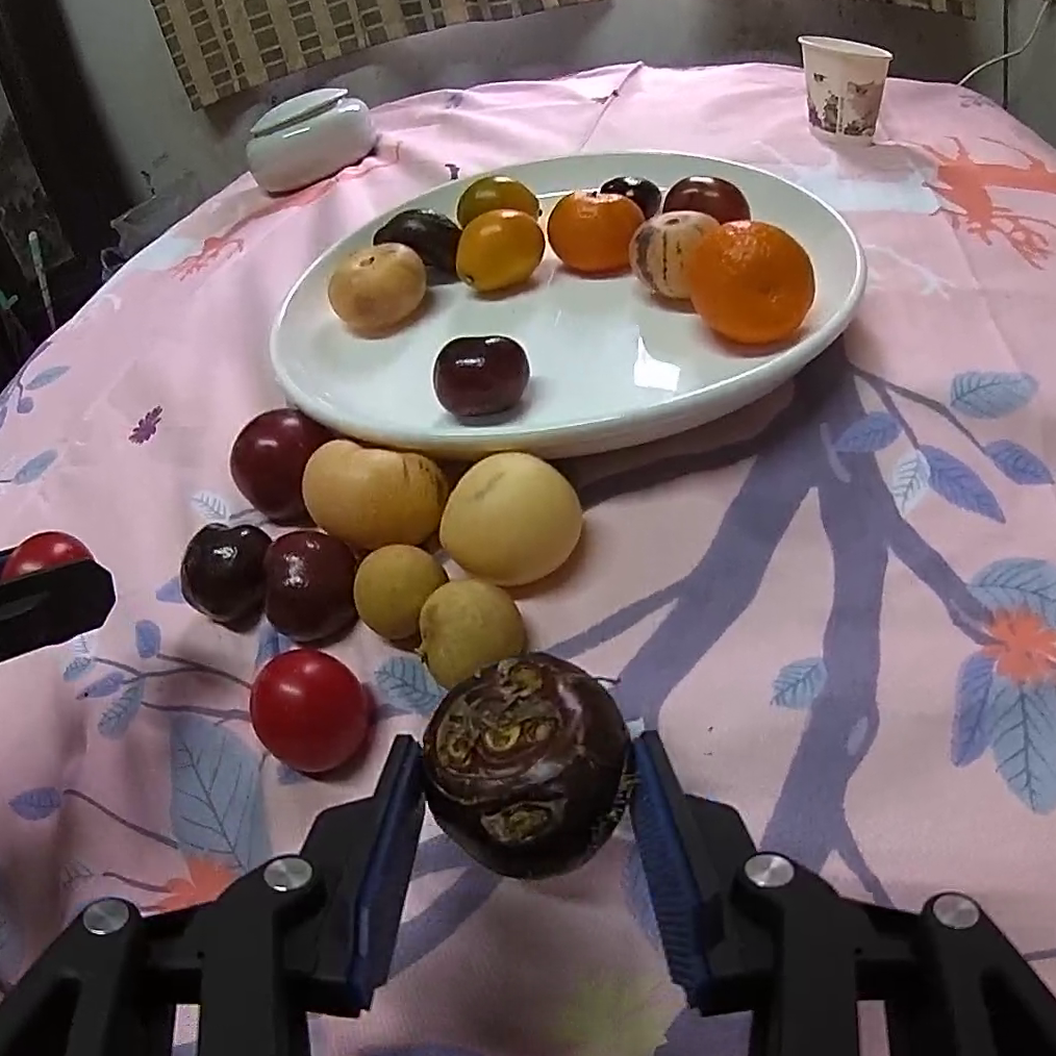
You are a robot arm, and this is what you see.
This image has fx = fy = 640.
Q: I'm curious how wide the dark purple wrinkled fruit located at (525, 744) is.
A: About 3.7 centimeters.
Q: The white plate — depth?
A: 22.7 centimeters, roughly.
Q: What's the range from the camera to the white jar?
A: It's 48.3 centimeters away.
